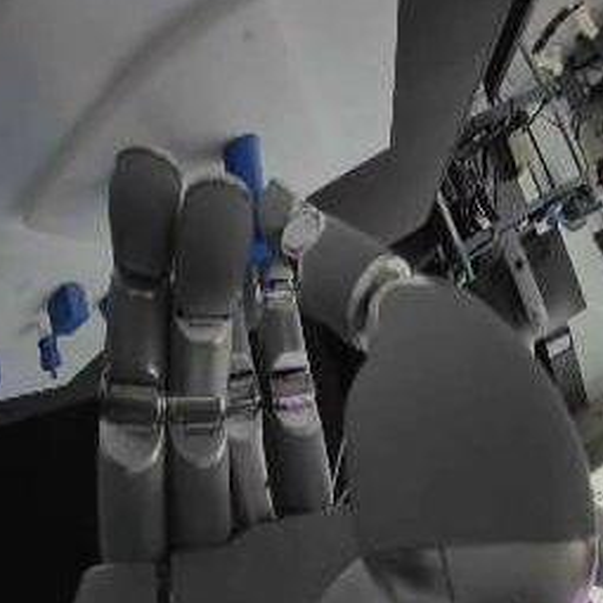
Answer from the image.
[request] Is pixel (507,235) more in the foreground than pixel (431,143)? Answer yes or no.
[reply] no
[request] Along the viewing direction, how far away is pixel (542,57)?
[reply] roughly 52.5 inches
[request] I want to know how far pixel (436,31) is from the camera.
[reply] roughly 5.0 inches
